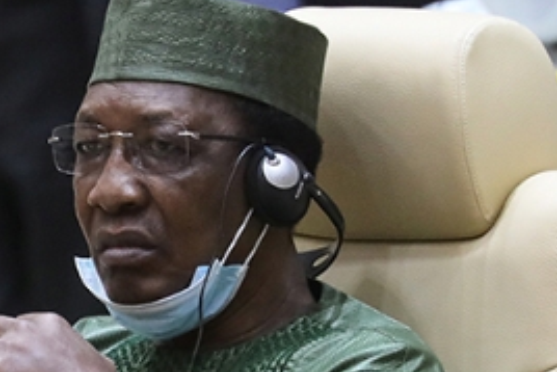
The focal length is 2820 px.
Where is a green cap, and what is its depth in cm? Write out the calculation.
Location: (210, 46)
Opposite edges: (104, 23), (321, 71)
Size in the image = sqrt((321 - 104)**2 + (71 - 23)**2) = 222 px
Physical size ~ 20.1 cm
Distance = focal length * physical size / size in the image = 2820 * 20.1 / 222 = 255.3 cm
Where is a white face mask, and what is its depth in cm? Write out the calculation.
Location: (179, 302)
Opposite edges: (111, 312), (248, 271)
Size in the image = sqrt((248 - 111)**2 + (312 - 271)**2) = 143 px
Physical size ~ 13.0 cm
Distance = focal length * physical size / size in the image = 2820 * 13.0 / 143 = 256.4 cm
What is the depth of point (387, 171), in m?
2.647
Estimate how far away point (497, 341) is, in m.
2.588
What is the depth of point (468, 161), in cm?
259.6
